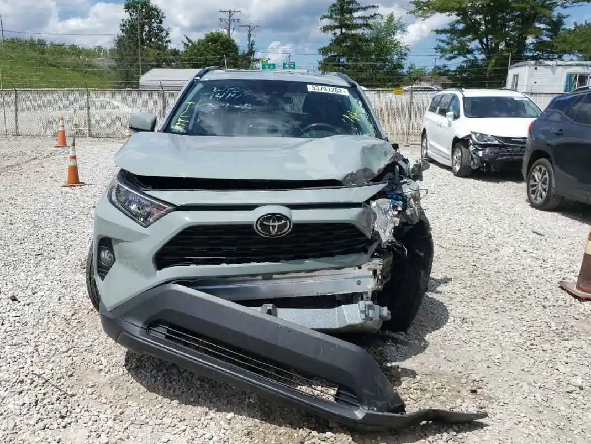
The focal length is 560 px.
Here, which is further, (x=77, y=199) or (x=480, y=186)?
(x=480, y=186)

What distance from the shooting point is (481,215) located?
821 centimetres

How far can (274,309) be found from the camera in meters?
2.85

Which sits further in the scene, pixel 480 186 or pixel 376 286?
pixel 480 186

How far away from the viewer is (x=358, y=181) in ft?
10.2

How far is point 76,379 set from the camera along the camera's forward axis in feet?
11.0

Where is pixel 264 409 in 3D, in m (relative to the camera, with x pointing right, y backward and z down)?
(-0.17, -3.15, 1.05)

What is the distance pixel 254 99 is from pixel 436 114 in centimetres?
973

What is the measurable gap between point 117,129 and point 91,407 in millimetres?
18919

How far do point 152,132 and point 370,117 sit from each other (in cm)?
177

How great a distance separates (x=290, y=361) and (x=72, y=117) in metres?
20.5

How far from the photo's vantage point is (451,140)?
12.0m

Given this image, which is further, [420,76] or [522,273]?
[420,76]

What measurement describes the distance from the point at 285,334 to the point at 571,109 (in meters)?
7.00

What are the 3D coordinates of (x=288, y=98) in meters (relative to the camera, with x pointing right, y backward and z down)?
(-0.06, -4.48, -0.99)

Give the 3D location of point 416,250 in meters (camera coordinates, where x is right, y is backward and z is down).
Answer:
(0.79, -3.71, 0.19)

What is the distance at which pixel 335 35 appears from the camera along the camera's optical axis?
174 feet

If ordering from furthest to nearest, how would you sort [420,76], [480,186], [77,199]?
[420,76], [480,186], [77,199]

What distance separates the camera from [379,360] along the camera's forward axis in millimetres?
3670

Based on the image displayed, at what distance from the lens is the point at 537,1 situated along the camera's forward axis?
135ft

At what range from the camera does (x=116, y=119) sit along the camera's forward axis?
20.6 metres

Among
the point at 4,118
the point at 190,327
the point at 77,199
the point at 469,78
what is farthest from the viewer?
the point at 469,78

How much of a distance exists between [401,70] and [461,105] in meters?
37.2
